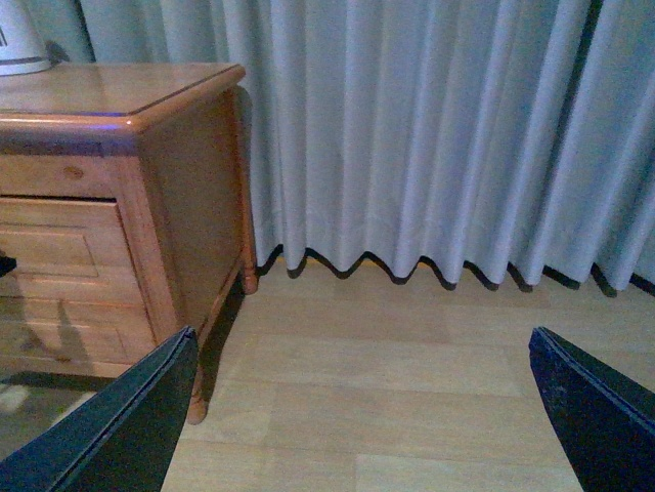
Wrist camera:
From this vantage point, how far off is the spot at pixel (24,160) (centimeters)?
43.9 centimeters, roughly.
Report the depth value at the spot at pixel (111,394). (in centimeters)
Roughly 7.5 centimeters from the viewpoint.
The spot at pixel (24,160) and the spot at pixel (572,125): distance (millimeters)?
About 868 millimeters.
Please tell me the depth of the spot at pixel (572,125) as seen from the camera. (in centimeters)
76.3 centimeters from the camera.
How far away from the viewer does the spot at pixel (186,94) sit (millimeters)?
Close to 513 millimeters.
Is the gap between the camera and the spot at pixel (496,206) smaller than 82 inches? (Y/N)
Y
